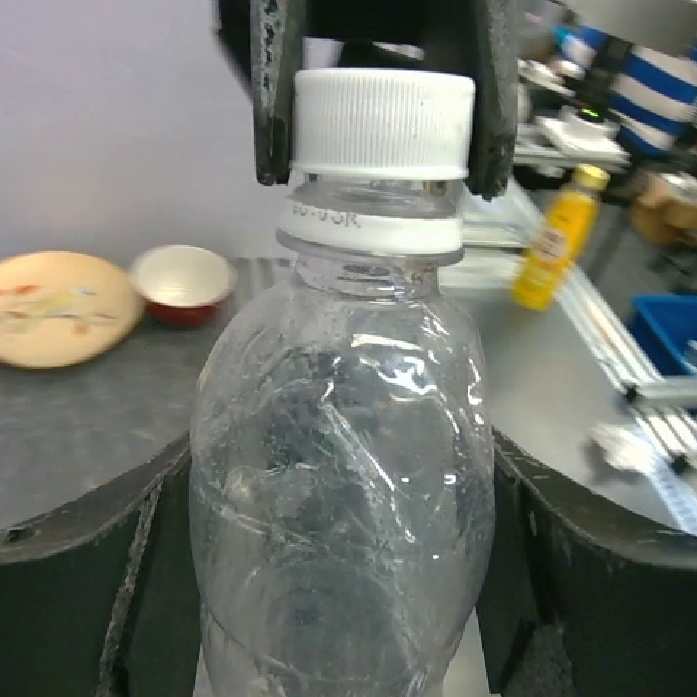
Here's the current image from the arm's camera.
- Please provide the camera-relative position of the bottle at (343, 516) as an (x, y, z) triple in metres, using the convention x right, y up, z backward.
= -0.001, -0.025, -0.087
